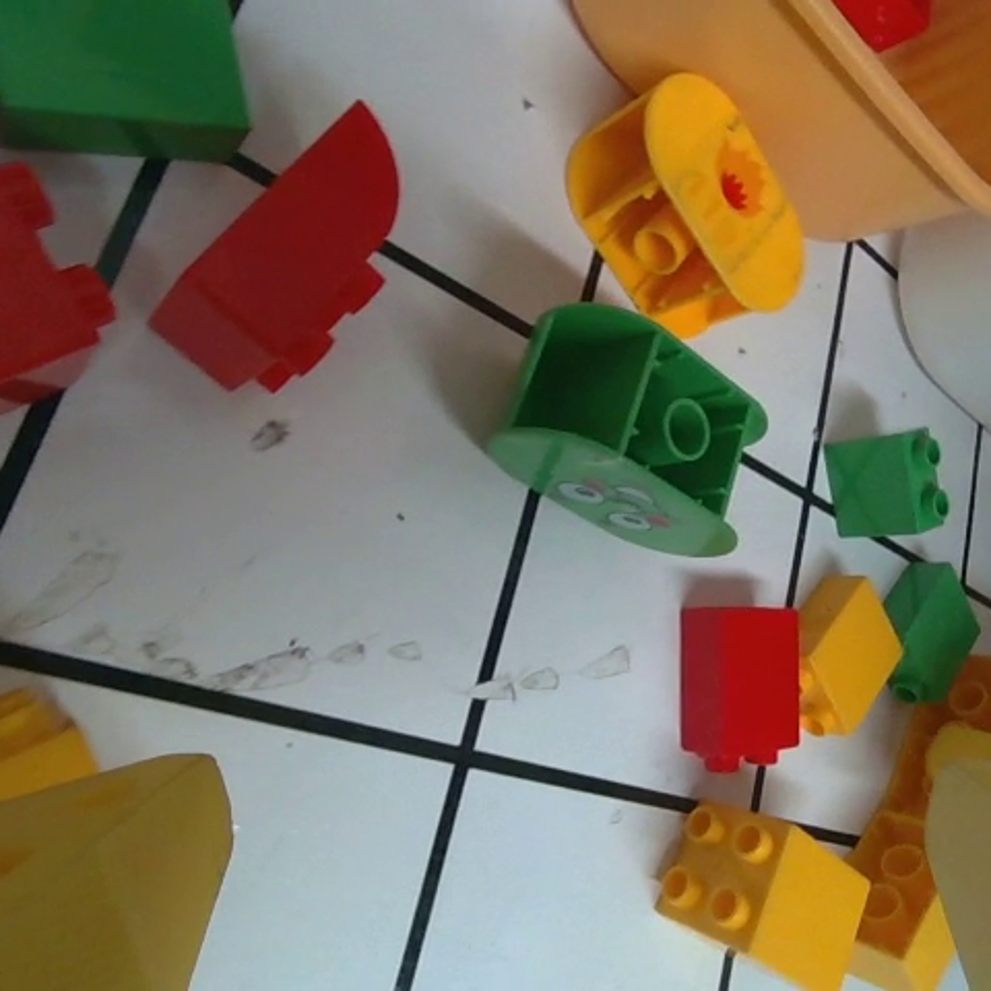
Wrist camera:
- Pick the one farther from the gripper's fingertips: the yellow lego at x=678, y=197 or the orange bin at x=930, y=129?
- the orange bin
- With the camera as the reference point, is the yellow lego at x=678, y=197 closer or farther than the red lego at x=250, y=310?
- farther
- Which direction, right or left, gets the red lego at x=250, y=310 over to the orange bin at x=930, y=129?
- right
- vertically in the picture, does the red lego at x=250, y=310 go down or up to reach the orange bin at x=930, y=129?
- up
